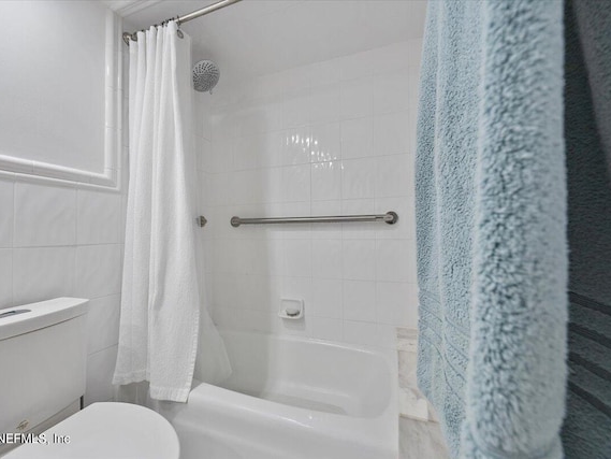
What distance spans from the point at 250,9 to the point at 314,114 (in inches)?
22.2

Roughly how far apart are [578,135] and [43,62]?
1.41 meters

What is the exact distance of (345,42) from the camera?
1345 millimetres

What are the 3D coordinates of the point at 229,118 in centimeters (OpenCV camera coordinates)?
(-50, -73, 167)

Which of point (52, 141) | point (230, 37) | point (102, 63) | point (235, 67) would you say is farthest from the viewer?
point (235, 67)

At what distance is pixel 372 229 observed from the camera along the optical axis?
4.63ft

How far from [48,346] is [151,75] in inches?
41.2

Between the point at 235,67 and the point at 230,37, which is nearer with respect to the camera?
the point at 230,37

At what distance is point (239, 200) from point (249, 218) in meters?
0.15

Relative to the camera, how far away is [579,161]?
227 mm

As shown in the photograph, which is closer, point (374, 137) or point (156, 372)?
point (156, 372)

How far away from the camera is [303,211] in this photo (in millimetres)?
1527

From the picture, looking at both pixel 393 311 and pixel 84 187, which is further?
pixel 393 311

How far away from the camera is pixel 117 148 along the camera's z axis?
3.56ft

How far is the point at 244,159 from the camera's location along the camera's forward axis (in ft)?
5.39

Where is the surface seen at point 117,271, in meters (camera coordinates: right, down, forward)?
(-0.80, 0.18, 1.07)

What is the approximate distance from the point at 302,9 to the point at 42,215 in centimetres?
129

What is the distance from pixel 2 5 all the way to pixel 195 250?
3.18 ft

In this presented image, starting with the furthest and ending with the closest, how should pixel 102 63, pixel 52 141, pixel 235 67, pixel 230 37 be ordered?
pixel 235 67 > pixel 230 37 > pixel 102 63 > pixel 52 141

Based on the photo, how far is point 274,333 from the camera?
156cm

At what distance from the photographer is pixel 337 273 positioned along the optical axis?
1460 millimetres

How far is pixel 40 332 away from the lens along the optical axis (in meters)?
0.70

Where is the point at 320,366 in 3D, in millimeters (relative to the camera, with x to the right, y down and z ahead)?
(80, 750, 1420)
